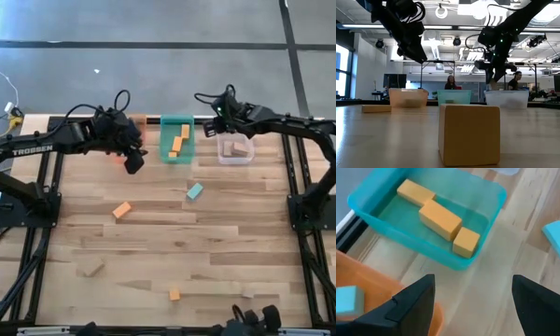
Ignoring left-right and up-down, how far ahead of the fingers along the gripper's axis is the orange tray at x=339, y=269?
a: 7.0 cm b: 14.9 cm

b

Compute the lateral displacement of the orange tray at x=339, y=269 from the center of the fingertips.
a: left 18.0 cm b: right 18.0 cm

a

